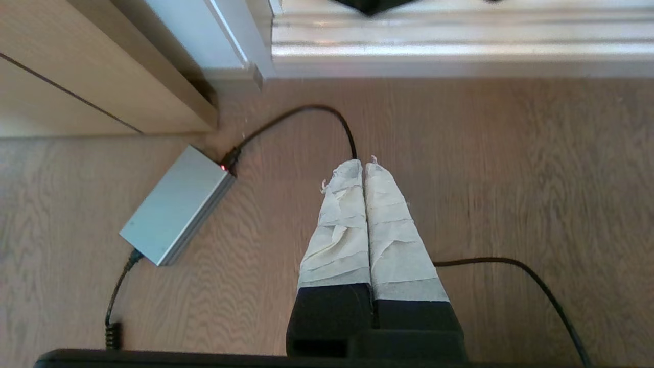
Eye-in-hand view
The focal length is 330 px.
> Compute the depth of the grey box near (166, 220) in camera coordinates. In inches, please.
24.1
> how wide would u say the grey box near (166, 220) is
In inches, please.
4.4
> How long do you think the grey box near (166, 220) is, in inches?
8.3
